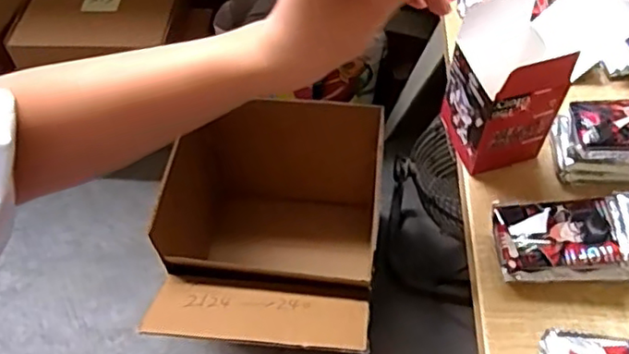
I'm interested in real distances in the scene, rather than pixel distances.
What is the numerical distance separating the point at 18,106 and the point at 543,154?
41.4cm

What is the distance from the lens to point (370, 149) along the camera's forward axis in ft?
3.547

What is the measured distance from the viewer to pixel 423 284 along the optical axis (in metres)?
1.167

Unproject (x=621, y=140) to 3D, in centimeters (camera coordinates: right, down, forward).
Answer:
(24.7, -3.0, 46.8)

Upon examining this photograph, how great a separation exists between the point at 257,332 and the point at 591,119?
586 millimetres

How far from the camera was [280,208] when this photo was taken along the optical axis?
4.104ft

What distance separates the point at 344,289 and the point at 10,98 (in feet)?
2.143

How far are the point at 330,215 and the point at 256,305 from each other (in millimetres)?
368

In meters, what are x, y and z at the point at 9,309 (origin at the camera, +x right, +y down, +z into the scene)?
(-0.582, 0.250, 1.183)

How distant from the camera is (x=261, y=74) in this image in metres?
0.398

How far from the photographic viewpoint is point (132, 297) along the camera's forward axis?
1191 millimetres

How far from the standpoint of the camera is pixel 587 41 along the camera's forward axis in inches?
16.40

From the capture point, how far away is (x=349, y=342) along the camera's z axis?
33.98 inches

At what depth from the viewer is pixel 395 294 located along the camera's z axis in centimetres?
117.3

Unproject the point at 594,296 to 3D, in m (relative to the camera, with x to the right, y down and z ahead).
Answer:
(0.209, 0.088, 0.440)

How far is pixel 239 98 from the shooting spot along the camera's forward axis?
42.0 centimetres
